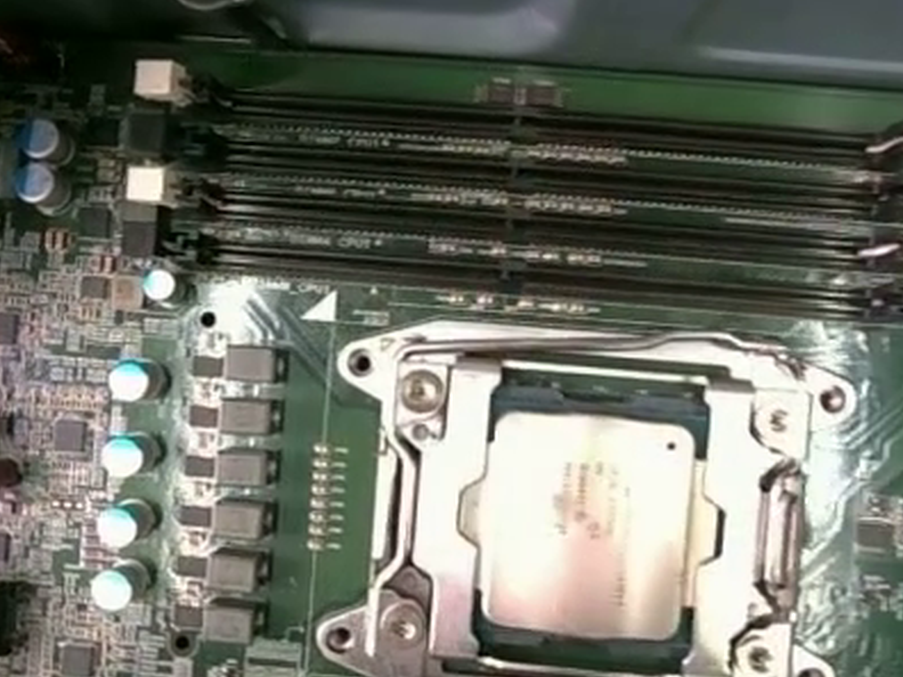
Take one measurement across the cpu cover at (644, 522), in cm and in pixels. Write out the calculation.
Physical size ≈ 8.3 cm
Endpoints: (376, 504), (804, 533)
Size in pixels = √((804 - 376)² + (533 - 504)²) = 429 px
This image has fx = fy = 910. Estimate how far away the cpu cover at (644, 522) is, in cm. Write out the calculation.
Distance = focal length · physical size / size in pixels = 910 · 8.3 / 429 = 17.6 cm
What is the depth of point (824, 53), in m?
0.17
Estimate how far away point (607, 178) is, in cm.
17.9
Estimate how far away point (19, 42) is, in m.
0.17
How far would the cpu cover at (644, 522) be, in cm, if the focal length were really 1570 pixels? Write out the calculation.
Distance = focal length · physical size / size in pixels = 1570 · 8.3 / 429 = 30.4 cm
